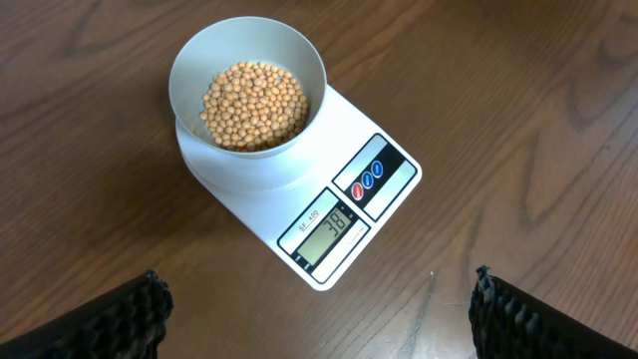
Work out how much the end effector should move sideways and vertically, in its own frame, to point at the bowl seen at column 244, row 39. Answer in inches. left by 2.6 in, up by 2.3 in
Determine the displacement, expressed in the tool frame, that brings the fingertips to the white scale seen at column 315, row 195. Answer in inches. left by 0.2 in, down by 2.7 in, forward by 7.2 in
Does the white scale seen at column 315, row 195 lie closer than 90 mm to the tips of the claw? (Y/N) N
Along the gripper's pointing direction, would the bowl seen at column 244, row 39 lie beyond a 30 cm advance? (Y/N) N
